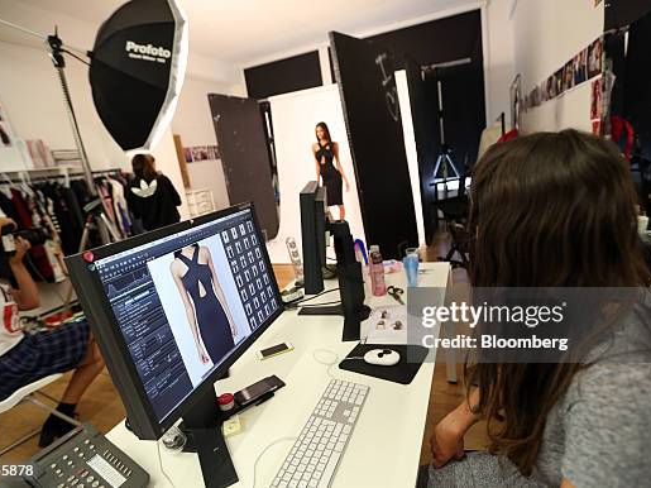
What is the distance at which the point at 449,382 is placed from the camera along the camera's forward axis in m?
2.03

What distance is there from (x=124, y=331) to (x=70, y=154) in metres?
3.95

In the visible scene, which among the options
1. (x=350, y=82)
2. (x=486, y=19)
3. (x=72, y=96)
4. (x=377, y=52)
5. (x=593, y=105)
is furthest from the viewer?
(x=486, y=19)

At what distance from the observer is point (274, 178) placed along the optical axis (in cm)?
574

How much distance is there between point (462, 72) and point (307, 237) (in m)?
4.89

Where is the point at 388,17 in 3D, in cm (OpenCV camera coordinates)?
(85, -302, 491)

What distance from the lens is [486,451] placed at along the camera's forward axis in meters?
0.91

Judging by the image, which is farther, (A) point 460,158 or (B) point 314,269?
(A) point 460,158

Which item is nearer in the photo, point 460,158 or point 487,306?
point 487,306

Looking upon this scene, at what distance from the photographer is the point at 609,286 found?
553 millimetres

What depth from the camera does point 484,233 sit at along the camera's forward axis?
0.62m

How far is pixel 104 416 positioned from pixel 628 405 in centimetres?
260

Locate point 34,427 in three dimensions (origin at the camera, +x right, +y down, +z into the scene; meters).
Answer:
(-1.72, 1.09, 2.25)

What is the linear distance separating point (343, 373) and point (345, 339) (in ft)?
0.61

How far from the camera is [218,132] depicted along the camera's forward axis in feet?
15.7

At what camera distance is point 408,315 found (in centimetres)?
127

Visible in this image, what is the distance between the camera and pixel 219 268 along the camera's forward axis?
2.96 ft

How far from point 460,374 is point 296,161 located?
10.2 feet

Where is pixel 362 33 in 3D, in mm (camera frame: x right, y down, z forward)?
(535, -3035, 5329)

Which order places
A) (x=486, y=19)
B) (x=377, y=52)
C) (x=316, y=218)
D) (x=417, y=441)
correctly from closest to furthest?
(x=417, y=441) < (x=316, y=218) < (x=377, y=52) < (x=486, y=19)

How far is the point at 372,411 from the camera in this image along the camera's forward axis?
33.8 inches

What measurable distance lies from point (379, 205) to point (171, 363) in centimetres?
228
